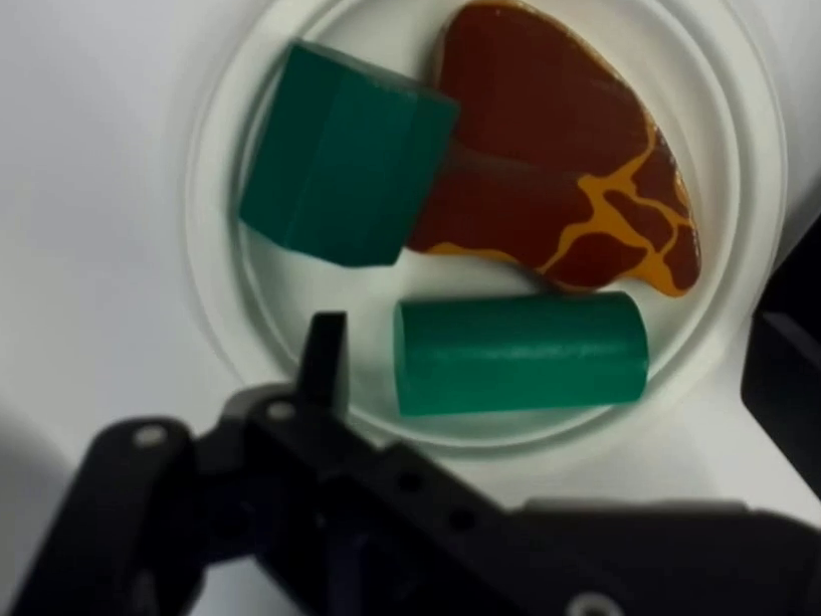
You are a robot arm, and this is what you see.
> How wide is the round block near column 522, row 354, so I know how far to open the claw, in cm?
I'd put it at 3.0 cm.
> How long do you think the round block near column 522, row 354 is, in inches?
It's about 2.6 in long.
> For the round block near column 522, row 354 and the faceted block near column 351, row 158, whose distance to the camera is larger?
I'd go with the round block.
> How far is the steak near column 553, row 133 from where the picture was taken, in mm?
187 mm, roughly.
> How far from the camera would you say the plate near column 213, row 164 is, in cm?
The camera is 17.9 cm from the plate near column 213, row 164.
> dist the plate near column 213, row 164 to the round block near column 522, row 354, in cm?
Estimated: 9.0 cm.
